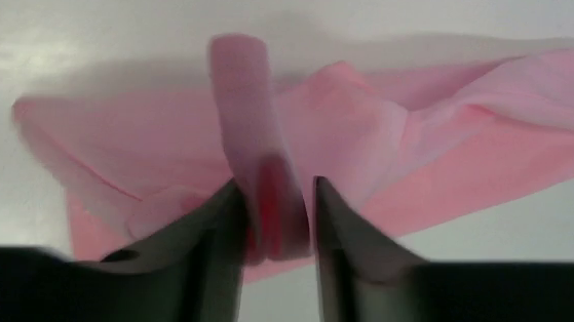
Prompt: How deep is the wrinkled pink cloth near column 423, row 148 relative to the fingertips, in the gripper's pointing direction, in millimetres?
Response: 152 mm

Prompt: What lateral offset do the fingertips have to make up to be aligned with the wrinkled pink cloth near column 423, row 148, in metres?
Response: right 0.123 m

